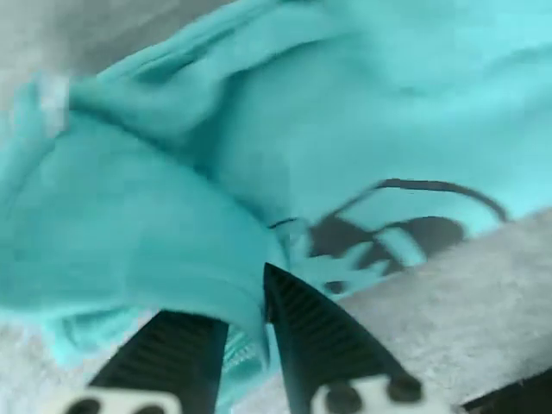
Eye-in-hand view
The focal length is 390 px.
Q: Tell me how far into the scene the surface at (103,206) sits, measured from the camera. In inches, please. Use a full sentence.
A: From where the picture was taken, the surface at (103,206) is about 4.7 inches away.
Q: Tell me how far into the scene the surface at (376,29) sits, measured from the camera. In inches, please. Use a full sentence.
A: From where the picture was taken, the surface at (376,29) is about 5.7 inches away.
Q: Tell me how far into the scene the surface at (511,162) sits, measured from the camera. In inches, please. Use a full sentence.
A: From where the picture was taken, the surface at (511,162) is about 6.5 inches away.
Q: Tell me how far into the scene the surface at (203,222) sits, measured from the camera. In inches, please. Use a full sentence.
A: From where the picture was taken, the surface at (203,222) is about 5.0 inches away.
